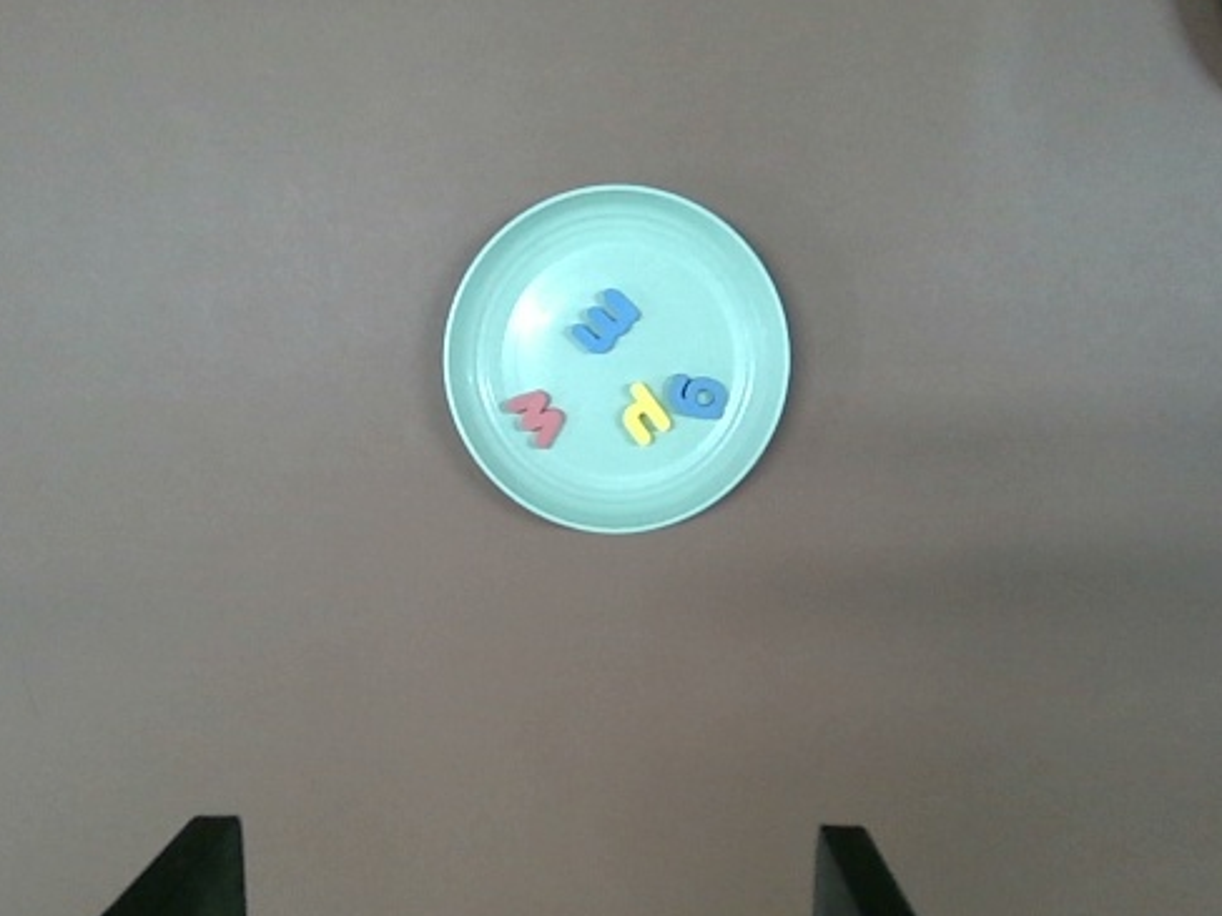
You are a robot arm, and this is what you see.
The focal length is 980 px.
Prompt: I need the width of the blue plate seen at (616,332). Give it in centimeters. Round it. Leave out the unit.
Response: 20

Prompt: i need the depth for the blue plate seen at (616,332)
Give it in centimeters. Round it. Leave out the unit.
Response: 57

